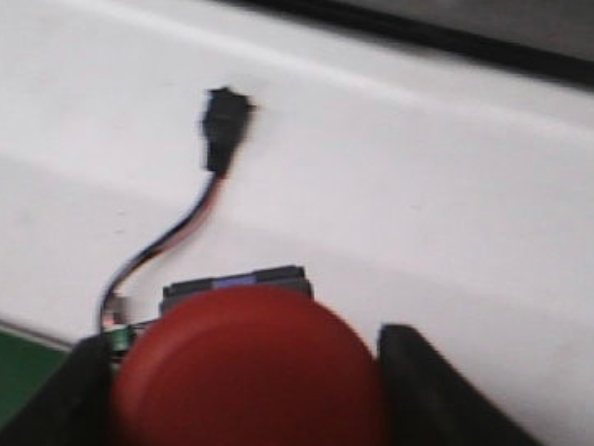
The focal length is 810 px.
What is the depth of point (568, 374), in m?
0.33
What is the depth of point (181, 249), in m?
0.37
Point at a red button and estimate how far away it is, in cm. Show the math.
Position in the image: (252, 440)
Endpoints: (112, 433), (387, 433)
Span in pixels = 387 - 112 = 275 px
True span ~ 3.3 cm
Depth = focal length * true span / span in pixels = 810 * 3.3 / 275 = 9.7 cm
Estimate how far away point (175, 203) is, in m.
0.38
